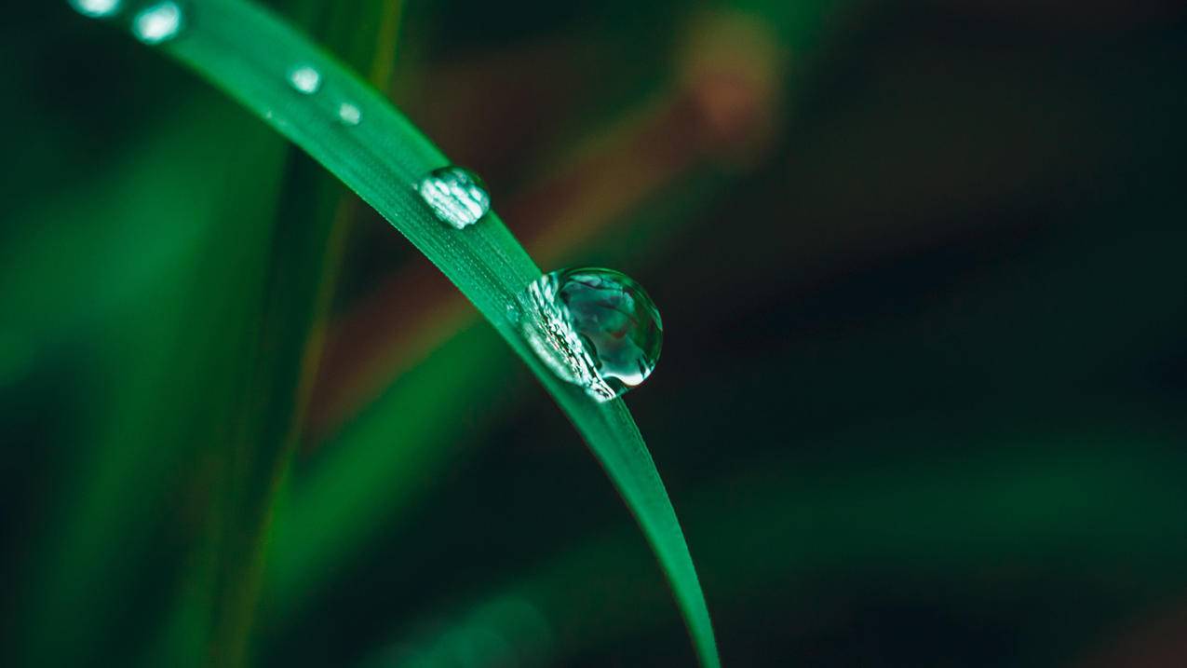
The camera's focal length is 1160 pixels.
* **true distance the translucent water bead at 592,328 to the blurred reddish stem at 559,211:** 2.0 cm.
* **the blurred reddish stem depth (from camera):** 4.7 cm.
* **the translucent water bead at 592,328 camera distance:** 2.7 cm.
